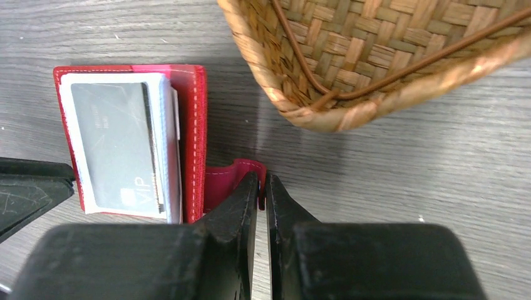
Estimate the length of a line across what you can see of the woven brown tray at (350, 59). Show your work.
Real span ≈ 5.5 cm
Opposite edges: (249, 65), (502, 65)
Span in pixels = 502 − 249 = 253 px
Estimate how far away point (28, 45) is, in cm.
19.3
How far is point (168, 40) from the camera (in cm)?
14.9
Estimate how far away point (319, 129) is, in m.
0.070
